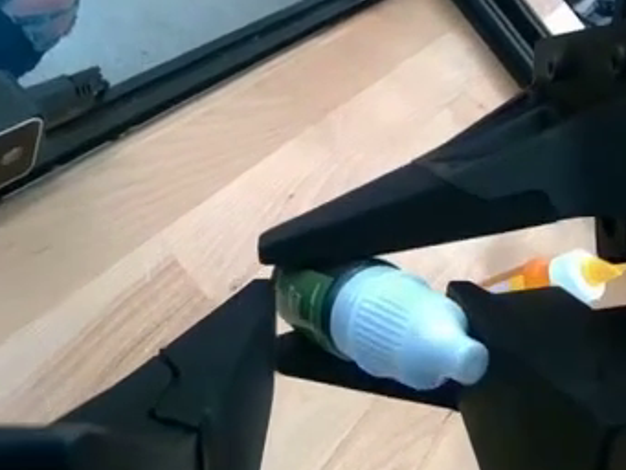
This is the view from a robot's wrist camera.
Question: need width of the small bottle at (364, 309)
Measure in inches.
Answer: about 0.6 inches

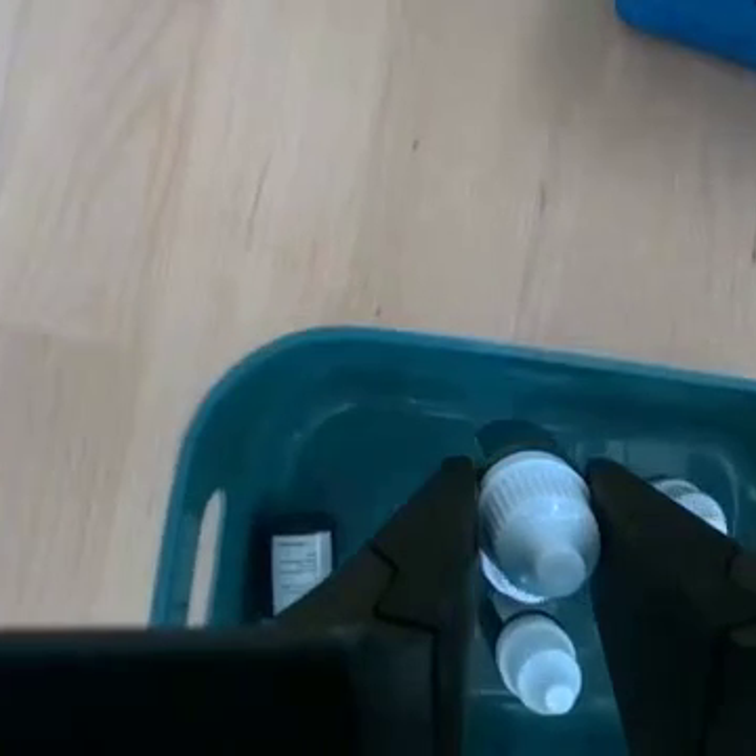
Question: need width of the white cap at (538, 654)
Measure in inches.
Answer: about 0.7 inches

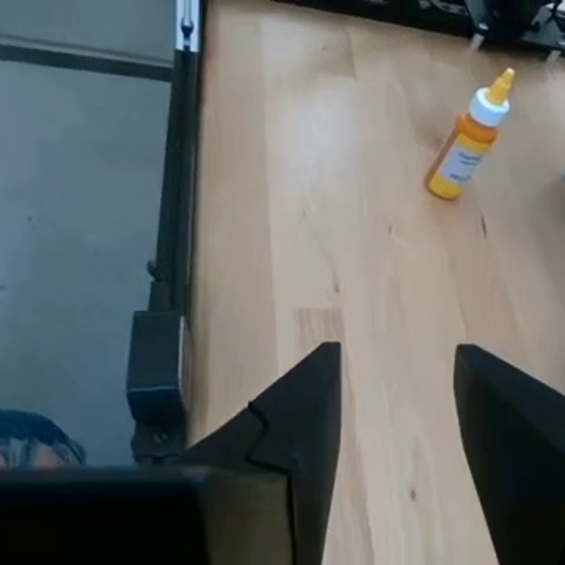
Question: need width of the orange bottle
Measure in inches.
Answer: about 1.3 inches

